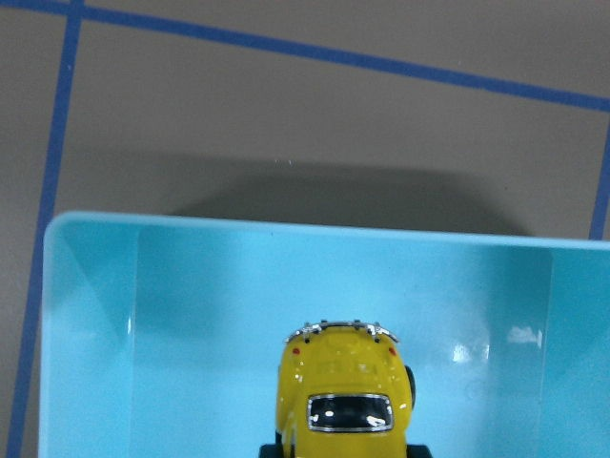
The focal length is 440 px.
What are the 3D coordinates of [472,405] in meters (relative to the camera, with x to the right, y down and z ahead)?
(0.124, 0.132, 0.325)

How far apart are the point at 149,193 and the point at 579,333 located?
0.311m

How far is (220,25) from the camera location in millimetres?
310

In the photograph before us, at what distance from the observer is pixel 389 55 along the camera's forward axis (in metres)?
0.315

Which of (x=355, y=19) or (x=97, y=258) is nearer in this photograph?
(x=97, y=258)

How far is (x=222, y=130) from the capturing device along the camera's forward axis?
312 mm

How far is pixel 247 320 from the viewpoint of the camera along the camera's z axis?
31.7 centimetres

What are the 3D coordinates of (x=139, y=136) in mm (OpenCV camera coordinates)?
(-117, -64, 311)

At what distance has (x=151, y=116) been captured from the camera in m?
0.311

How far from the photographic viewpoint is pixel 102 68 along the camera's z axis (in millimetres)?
310

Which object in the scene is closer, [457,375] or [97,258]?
[97,258]

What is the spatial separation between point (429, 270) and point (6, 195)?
1.007 feet

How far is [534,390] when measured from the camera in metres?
0.326

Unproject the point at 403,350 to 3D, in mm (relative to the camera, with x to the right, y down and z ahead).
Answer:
(72, 90, 322)

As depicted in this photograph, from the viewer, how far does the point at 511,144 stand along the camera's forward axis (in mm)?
319

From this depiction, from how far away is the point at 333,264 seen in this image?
31.7 centimetres

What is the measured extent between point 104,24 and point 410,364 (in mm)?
328

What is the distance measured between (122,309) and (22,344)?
0.285 feet

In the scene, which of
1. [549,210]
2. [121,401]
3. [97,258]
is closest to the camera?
[97,258]

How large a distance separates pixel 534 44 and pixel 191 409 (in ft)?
1.190

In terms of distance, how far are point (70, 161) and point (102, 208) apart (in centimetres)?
4.0

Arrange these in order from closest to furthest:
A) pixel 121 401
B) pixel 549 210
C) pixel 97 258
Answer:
pixel 97 258 < pixel 121 401 < pixel 549 210
